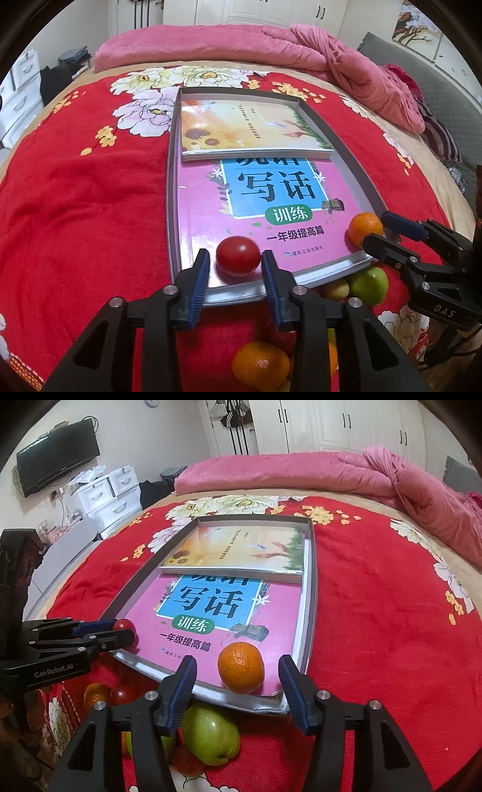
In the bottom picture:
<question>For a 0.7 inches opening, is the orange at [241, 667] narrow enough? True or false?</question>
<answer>False</answer>
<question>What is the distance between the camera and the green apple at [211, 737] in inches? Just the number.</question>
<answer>3.9</answer>
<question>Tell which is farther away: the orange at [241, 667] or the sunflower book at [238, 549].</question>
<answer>sunflower book</answer>
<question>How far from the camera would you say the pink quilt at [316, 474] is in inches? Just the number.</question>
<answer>18.3</answer>
